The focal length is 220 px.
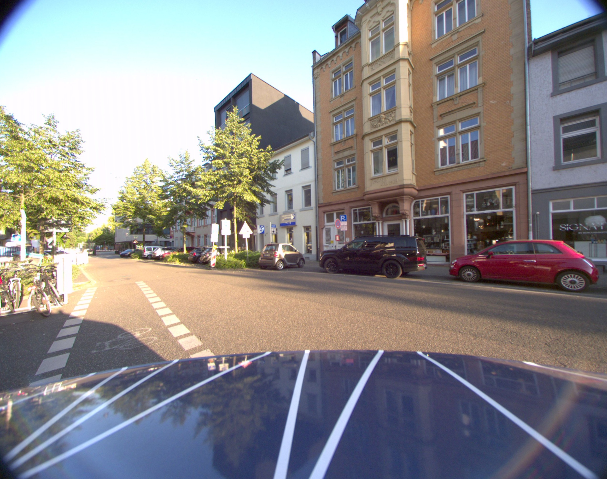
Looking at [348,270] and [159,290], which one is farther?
[348,270]

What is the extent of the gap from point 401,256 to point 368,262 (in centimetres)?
132

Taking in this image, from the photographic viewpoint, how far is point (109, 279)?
11.7 metres

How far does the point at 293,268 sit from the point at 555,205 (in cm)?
1295

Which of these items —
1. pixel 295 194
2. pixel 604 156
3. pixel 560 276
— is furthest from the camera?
pixel 295 194

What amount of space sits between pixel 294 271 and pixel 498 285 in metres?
8.79

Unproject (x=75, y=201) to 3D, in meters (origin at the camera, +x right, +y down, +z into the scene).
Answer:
(-8.86, -1.49, 8.70)

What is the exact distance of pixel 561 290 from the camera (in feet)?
19.6

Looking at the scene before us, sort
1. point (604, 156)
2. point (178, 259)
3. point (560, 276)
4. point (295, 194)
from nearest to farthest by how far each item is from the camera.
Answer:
point (560, 276)
point (604, 156)
point (295, 194)
point (178, 259)

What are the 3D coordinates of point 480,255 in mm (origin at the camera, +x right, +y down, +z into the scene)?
(6194, 572, 7492)

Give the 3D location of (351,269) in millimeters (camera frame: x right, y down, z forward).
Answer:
(2110, 1315, 9548)

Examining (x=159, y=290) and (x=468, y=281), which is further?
(x=159, y=290)

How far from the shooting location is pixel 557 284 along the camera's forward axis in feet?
20.0

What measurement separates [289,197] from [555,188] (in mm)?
16998

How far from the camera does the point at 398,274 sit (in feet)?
27.0

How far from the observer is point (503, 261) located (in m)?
6.90

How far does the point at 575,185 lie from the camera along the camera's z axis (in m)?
8.45

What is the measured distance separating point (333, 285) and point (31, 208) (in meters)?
12.0

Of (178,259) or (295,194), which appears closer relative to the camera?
(295,194)

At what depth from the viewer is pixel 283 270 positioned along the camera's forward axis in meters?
12.5

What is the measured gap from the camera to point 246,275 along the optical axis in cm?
1130

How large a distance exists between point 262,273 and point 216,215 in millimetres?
20584

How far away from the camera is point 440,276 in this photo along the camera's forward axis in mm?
9917
